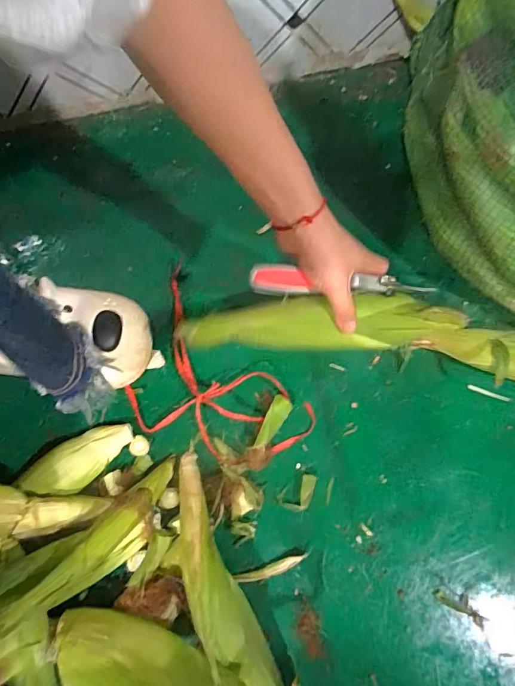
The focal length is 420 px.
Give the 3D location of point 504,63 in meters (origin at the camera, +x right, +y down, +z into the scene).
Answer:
(0.233, -0.264, 0.397)

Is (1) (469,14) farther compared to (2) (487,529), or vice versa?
(2) (487,529)

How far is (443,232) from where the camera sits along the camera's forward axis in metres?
0.53

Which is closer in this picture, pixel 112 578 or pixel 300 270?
pixel 300 270

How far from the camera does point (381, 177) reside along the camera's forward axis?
0.63 meters

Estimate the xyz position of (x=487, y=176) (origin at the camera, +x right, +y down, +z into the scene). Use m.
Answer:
(0.232, -0.168, 0.424)

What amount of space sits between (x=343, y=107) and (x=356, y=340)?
17.44 inches

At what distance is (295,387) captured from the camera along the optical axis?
1.721 feet

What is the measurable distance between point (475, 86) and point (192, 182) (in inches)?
14.69

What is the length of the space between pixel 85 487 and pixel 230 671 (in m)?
0.23

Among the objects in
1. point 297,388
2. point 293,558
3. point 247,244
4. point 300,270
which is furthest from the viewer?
point 247,244

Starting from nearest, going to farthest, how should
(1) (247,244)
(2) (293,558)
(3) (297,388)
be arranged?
1. (2) (293,558)
2. (3) (297,388)
3. (1) (247,244)

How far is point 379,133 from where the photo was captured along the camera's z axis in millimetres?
647

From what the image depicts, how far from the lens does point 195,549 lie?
412mm

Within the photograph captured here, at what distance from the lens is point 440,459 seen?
50.5 centimetres

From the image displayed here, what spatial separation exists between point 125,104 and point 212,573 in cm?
63.7

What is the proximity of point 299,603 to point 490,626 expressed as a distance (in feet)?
0.69

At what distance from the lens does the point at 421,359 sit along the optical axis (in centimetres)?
54.0

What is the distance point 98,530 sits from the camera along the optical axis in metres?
0.40

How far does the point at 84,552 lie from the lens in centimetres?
38.5

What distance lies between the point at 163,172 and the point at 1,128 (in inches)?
9.20

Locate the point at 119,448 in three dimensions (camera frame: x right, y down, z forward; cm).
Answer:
(-15.7, 12.0, 47.8)

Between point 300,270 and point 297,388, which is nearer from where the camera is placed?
point 300,270
